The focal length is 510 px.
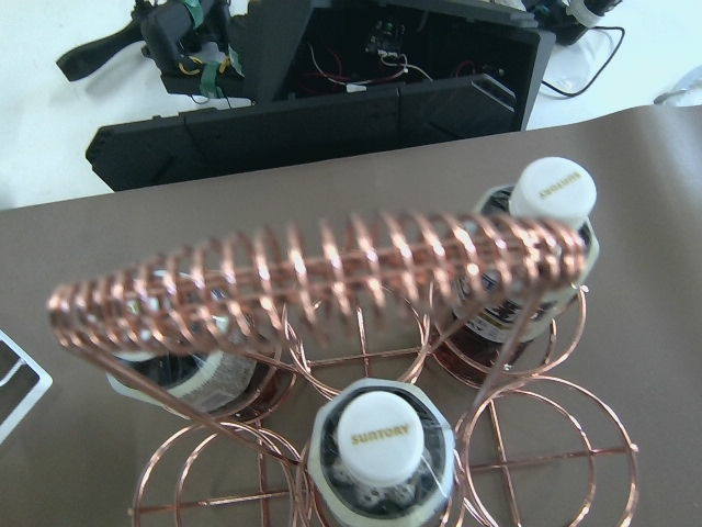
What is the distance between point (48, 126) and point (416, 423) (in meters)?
0.65

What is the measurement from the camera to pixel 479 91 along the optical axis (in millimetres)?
439

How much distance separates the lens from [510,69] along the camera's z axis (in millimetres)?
479

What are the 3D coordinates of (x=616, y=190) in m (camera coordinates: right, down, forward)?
(0.228, -0.065, 0.438)

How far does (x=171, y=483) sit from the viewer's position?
0.38 meters

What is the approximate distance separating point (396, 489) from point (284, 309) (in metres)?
0.12

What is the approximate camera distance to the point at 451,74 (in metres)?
0.51

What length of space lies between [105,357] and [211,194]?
36.0 cm

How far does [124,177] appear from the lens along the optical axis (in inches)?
19.57

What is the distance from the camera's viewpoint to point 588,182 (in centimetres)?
20.5

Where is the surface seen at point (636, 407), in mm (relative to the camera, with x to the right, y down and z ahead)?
(211, 105, 376)

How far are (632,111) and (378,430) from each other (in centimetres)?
41.9

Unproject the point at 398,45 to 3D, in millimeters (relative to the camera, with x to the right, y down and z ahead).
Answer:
(51, -239, 552)

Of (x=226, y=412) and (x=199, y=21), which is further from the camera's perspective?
(x=199, y=21)

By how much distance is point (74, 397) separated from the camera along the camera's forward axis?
0.41m

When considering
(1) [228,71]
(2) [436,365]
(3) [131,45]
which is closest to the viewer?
(2) [436,365]

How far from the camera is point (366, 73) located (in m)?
0.55

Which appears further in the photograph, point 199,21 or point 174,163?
point 199,21

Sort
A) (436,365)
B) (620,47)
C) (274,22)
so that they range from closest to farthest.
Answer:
(436,365) → (274,22) → (620,47)

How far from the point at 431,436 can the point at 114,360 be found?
0.13 m

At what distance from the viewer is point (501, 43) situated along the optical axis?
0.47 m

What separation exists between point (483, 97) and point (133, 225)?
331mm

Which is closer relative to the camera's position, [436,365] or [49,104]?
[436,365]
